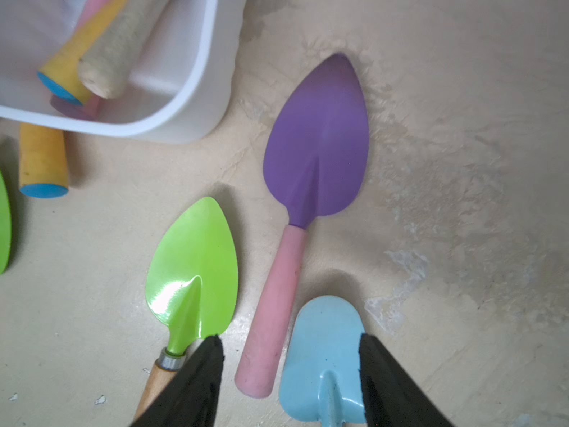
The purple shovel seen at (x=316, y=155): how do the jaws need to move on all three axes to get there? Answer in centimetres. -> 1.9 cm right, then 4.3 cm up, then 11.8 cm forward
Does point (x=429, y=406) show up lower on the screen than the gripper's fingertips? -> yep
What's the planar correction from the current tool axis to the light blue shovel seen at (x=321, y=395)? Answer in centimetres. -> 2.3 cm right, then 10.8 cm down
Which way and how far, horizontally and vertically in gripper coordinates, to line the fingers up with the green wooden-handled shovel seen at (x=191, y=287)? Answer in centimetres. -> 7.8 cm left, then 4.6 cm down
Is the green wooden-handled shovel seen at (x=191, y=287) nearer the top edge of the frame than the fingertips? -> yep
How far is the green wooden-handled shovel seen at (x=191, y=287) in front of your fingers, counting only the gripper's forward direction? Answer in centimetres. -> 8.5 cm
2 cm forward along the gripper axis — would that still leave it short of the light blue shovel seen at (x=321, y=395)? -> yep
